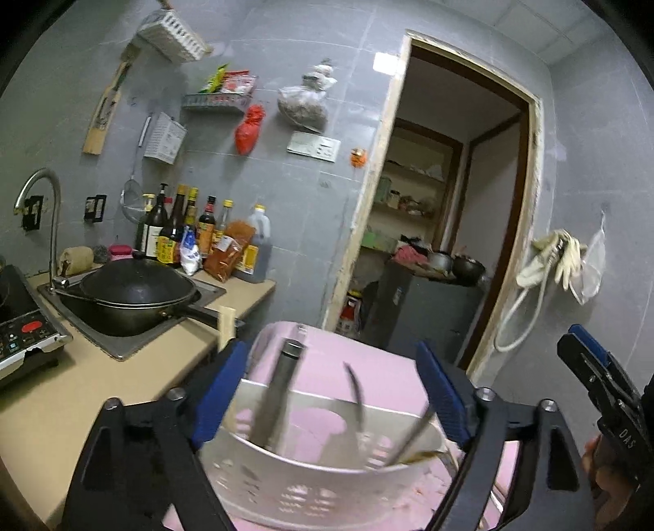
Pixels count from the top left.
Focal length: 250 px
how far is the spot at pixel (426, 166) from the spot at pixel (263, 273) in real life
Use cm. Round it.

190 centimetres

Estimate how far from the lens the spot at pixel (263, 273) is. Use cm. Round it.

83 centimetres

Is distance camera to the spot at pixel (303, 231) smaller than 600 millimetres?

no

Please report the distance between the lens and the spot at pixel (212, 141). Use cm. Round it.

80 centimetres

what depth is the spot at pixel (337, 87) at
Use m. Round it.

0.75 metres

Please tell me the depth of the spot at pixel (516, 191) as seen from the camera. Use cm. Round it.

88 centimetres

